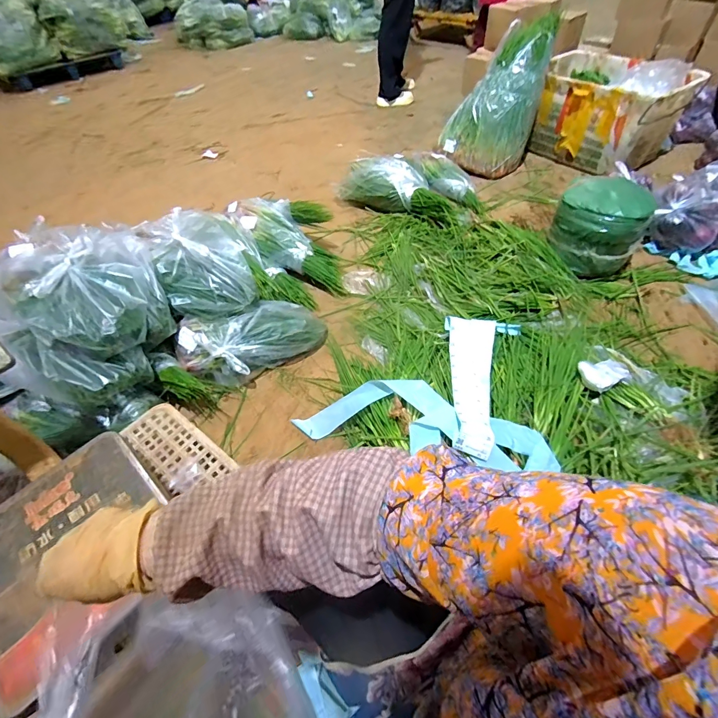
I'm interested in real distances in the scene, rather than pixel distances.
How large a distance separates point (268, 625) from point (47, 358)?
817mm

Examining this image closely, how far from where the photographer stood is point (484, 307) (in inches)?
47.58

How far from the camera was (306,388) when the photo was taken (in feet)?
3.597

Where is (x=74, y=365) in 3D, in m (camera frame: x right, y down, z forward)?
(-0.655, 0.015, 0.854)

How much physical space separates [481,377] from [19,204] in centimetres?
239.4

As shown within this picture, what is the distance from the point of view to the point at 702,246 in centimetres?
129.2

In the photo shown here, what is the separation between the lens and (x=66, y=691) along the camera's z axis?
1.135ft

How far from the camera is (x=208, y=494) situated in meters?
0.324

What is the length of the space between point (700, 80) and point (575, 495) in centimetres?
228.2

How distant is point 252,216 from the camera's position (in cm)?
141.8

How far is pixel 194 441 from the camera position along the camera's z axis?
826 mm

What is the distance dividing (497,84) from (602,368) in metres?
1.442

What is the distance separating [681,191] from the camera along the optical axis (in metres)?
1.281

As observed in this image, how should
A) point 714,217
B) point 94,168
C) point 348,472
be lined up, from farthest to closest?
point 94,168, point 714,217, point 348,472

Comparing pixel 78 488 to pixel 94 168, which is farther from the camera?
pixel 94 168

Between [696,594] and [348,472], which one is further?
[348,472]

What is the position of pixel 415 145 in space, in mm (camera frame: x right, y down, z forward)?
(326, -1229, 2132)

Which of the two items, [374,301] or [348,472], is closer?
[348,472]

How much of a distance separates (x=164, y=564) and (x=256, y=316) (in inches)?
34.87

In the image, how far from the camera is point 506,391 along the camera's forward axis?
1003mm

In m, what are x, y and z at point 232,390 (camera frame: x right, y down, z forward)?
(-0.375, 0.092, 1.099)

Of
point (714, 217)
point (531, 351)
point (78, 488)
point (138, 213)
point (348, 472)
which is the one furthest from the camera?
point (138, 213)

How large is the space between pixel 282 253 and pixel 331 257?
7.33 inches
